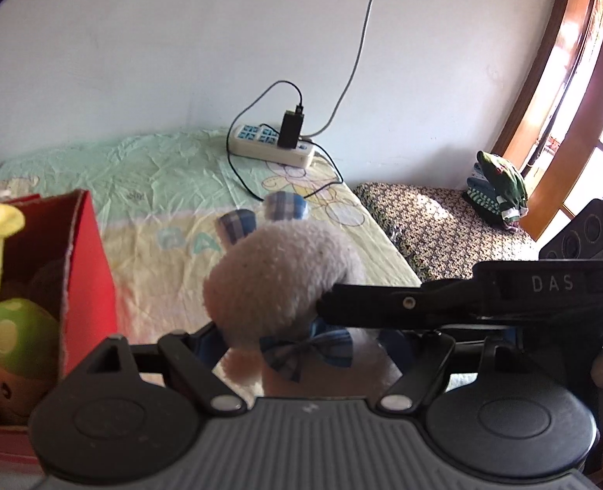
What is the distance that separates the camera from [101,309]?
0.197m

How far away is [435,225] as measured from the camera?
0.776 m

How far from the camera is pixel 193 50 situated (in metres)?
0.459

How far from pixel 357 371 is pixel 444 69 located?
93.2cm

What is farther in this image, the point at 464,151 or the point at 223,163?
the point at 464,151

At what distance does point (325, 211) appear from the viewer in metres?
0.465

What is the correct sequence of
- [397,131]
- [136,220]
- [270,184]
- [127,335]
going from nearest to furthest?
[127,335], [136,220], [270,184], [397,131]

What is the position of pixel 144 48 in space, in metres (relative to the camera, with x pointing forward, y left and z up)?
(0.409, 0.314, 0.385)

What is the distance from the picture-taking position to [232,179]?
1.563 feet

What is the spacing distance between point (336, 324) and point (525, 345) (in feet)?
0.328

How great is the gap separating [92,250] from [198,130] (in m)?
0.479

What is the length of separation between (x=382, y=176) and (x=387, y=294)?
88.6 cm

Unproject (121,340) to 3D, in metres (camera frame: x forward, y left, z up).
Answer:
(0.083, 0.063, -0.033)

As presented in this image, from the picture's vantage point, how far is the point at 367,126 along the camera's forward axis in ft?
2.507

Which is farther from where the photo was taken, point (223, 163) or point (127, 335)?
point (223, 163)

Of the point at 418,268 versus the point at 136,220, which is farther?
the point at 418,268

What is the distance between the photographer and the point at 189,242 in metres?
0.350

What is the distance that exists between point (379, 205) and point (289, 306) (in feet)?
2.304

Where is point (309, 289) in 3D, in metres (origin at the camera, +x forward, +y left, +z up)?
(0.115, -0.003, -0.018)

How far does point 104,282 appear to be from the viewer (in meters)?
0.226

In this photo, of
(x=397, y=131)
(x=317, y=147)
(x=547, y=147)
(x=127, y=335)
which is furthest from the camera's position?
(x=547, y=147)

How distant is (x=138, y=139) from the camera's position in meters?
0.516

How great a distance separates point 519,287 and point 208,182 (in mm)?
455
